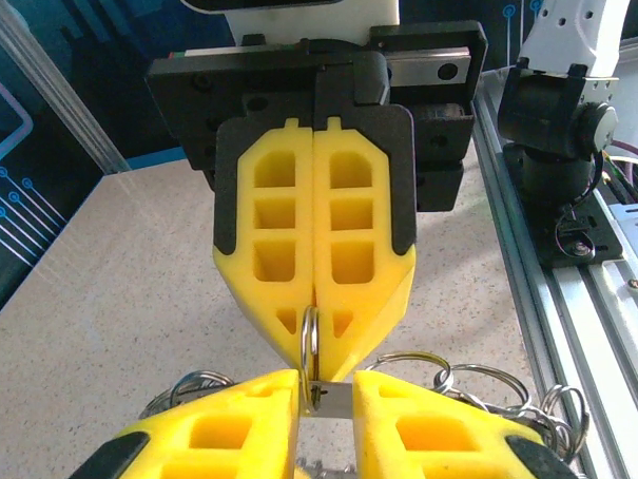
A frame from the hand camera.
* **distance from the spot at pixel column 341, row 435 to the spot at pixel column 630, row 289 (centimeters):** 27.7
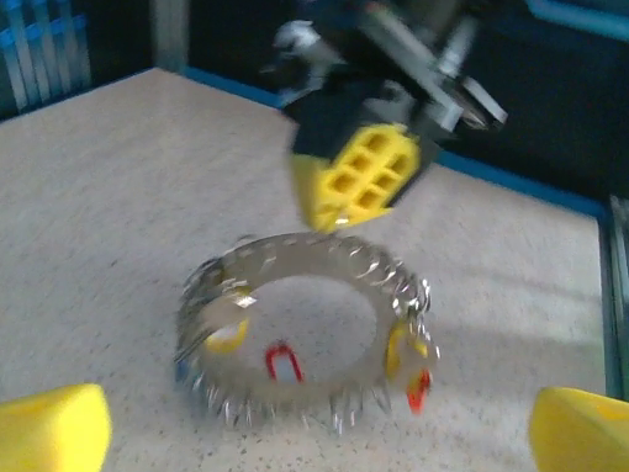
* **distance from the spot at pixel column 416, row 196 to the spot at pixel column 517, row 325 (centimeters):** 21.0
